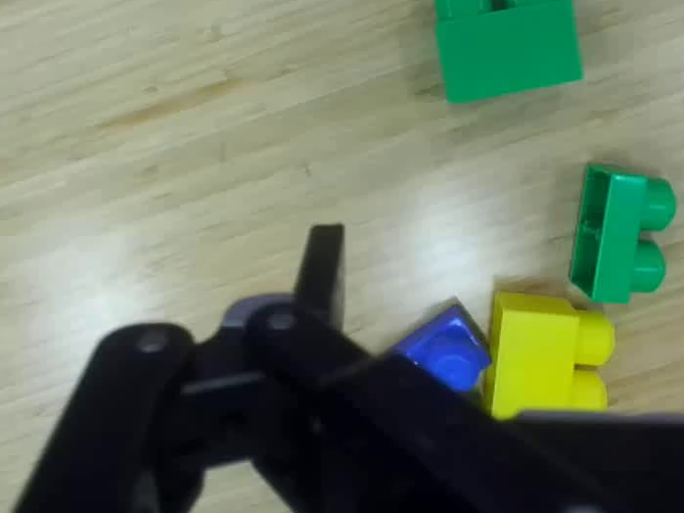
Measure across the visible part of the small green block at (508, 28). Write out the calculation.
True size ≈ 6.3 cm
Opposite edges: (437, 43), (574, 16)
Size in the image = √((574 - 437)² + (43 - 16)²) = 140 px
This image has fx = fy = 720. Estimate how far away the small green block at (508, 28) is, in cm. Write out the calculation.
Depth = focal length · true size / size in the image = 720 · 6.3 / 140 = 32.4 cm
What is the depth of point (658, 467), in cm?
8.7
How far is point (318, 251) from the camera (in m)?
0.140
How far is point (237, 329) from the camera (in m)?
0.118
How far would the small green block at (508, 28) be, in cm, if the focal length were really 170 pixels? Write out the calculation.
Depth = focal length · true size / size in the image = 170 · 6.3 / 140 = 7.7 cm
